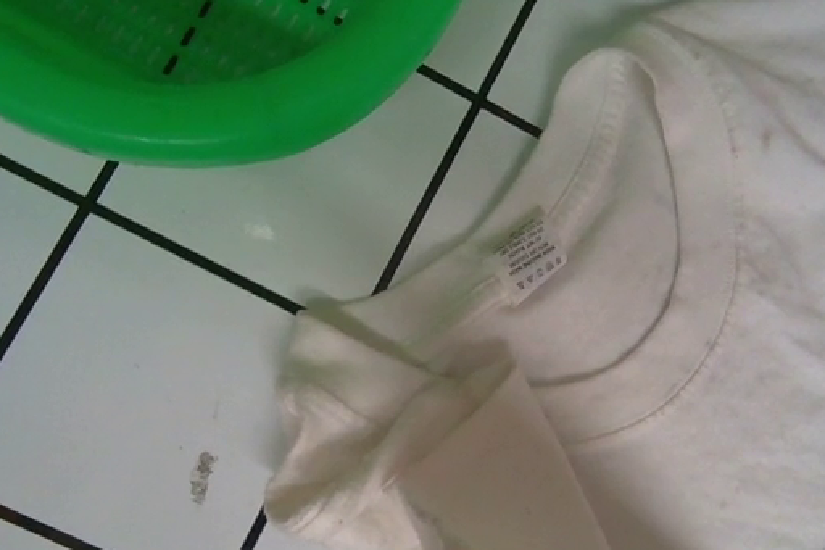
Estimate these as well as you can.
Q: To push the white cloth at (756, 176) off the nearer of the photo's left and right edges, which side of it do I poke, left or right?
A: Left
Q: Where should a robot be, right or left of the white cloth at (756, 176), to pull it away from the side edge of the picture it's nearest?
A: Left
